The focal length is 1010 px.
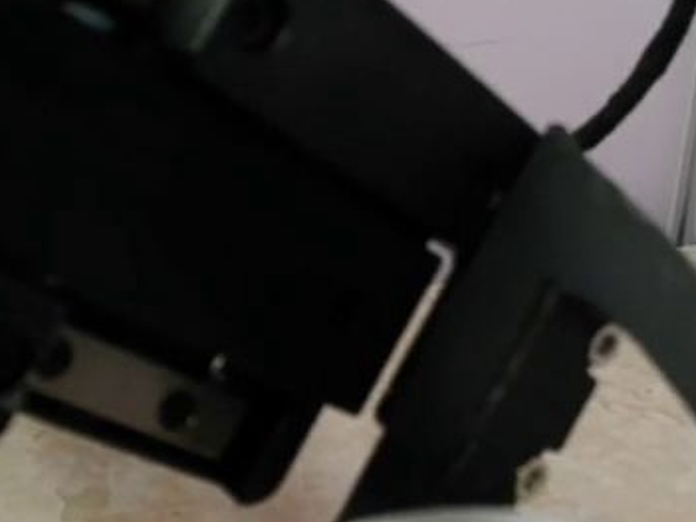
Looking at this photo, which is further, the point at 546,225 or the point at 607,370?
the point at 607,370

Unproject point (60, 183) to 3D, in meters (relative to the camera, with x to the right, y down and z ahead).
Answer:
(-0.031, -0.008, 0.106)

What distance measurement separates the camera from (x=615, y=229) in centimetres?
11.5

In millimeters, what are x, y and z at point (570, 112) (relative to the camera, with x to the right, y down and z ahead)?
(187, -127, 838)

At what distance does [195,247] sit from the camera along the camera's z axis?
11.7 centimetres

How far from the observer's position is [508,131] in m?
0.129

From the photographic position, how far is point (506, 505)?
127mm

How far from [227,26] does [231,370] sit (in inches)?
2.06

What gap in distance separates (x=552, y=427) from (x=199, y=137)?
0.057m

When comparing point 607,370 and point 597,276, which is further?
point 607,370

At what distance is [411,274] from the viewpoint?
0.438 ft

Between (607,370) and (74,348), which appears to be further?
(607,370)

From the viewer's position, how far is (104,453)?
1.834ft

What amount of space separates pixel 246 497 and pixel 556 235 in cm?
5.6

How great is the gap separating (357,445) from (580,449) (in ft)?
0.423

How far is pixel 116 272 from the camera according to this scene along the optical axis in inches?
4.43

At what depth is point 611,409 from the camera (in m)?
0.613

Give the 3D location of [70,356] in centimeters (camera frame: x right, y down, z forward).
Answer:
(-3.3, 1.1, 11.9)

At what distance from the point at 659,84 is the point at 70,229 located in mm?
831

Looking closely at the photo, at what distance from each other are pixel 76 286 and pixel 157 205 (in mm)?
13

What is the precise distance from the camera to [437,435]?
12.5 centimetres

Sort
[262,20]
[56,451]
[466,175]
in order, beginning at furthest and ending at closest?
1. [56,451]
2. [466,175]
3. [262,20]

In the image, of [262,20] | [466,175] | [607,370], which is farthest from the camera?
[607,370]
